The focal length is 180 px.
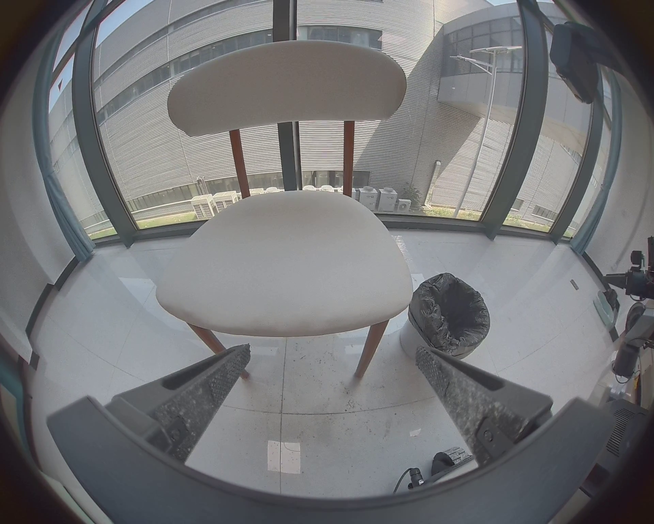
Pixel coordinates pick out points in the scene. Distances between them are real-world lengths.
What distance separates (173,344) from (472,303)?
0.99 meters

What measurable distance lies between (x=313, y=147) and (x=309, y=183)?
16.8cm

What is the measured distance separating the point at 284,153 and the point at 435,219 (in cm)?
92.4

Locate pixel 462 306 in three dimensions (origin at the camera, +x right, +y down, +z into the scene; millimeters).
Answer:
(359, 119, 399)

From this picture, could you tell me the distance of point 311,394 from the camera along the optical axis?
0.44m

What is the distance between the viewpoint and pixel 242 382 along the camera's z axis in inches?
17.64

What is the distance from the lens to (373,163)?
0.76 metres

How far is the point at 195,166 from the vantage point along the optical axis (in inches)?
26.38

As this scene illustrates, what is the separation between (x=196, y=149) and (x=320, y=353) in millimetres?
1025

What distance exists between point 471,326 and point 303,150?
873 mm

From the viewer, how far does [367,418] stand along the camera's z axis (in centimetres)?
39.4

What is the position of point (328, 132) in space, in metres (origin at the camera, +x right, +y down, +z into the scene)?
(-0.002, -0.548, 0.644)

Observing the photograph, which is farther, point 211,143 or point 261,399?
point 211,143

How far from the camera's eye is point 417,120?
1.996 ft

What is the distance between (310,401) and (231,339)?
336 millimetres

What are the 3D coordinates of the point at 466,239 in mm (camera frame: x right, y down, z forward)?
(912, -152, 983)

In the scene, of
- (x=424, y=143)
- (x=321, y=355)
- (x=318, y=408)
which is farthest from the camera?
(x=424, y=143)

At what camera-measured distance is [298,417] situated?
0.39m

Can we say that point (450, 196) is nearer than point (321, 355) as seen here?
No

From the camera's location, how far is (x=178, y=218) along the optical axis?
33.64 inches

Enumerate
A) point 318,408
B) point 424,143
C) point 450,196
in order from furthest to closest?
point 450,196 → point 424,143 → point 318,408

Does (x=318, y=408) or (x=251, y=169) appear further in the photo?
(x=251, y=169)

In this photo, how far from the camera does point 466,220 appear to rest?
1013 mm
